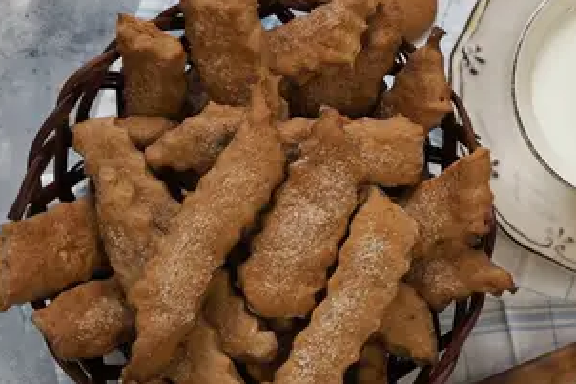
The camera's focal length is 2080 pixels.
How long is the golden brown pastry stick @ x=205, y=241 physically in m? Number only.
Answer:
0.121
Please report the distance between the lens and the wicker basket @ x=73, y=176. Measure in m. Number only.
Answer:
0.897
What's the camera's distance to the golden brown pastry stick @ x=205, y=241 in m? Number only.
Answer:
0.818
